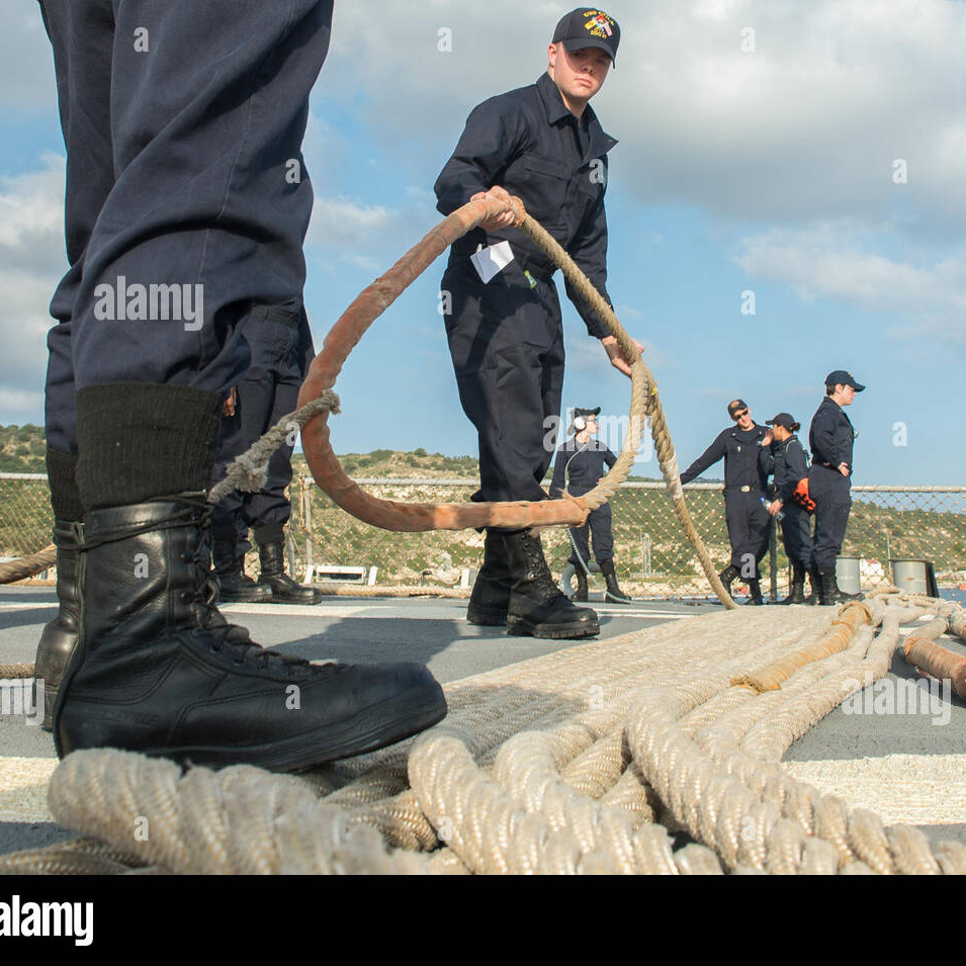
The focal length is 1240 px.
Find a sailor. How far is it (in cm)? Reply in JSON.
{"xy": [528, 302], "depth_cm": 417.8}
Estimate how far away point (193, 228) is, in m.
2.142
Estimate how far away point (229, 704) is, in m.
2.025
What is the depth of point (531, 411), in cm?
417.1
